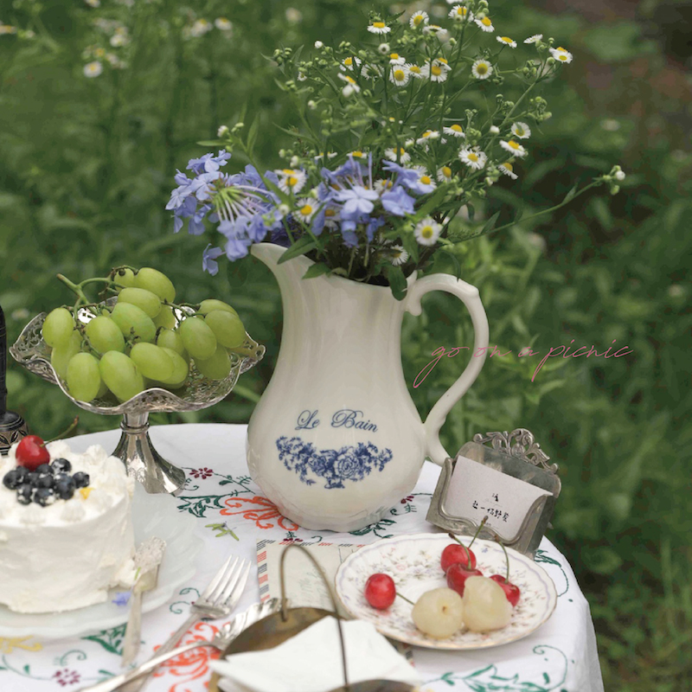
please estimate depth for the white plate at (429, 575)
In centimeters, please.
91.9 cm

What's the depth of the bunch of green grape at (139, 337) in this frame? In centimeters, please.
97.9 cm

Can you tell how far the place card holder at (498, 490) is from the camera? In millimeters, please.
983 mm

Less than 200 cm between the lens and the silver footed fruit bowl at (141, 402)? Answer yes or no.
Yes

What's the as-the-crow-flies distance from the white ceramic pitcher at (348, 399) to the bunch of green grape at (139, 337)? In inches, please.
7.0 in

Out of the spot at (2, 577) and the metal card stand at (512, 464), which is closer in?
The spot at (2, 577)

